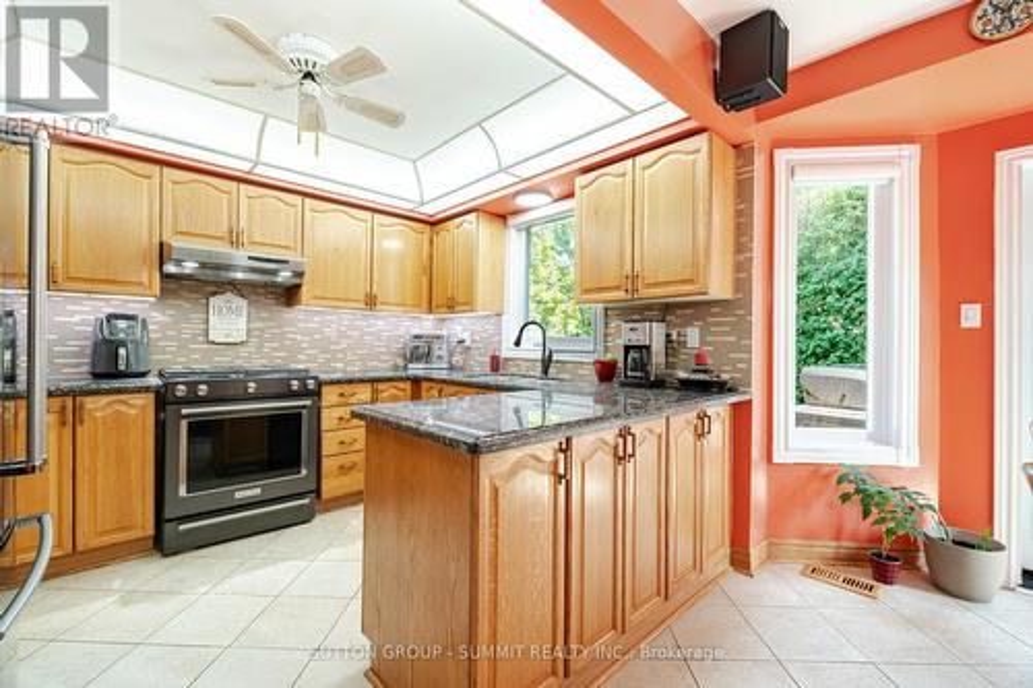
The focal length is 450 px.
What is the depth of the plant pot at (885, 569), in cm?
221.7
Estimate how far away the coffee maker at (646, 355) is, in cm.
266.4
